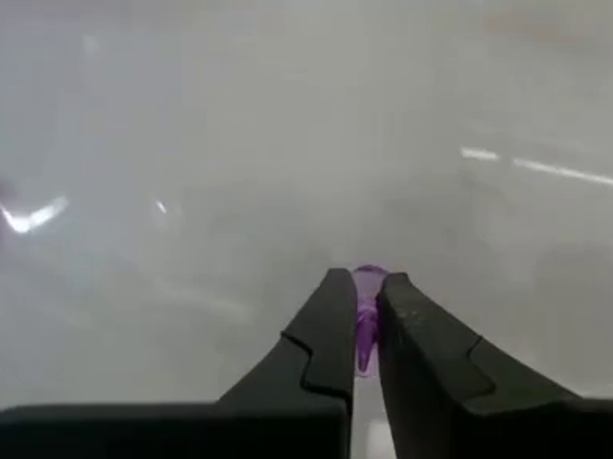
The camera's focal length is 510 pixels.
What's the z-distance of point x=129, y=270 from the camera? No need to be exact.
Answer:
17 cm.
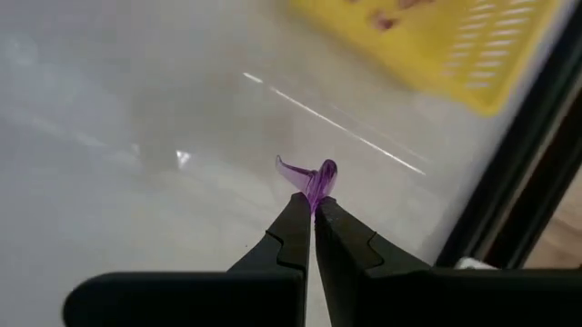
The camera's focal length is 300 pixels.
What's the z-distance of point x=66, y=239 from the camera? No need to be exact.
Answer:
18 cm.
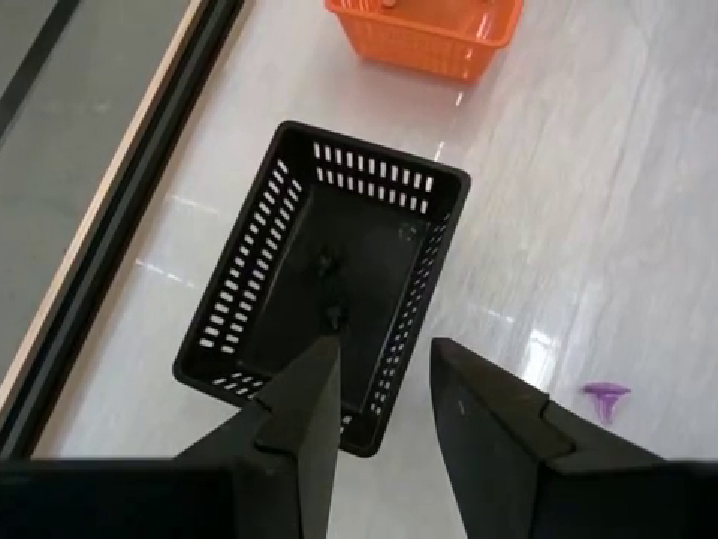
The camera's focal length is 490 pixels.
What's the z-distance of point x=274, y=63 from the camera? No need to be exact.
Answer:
35 cm.
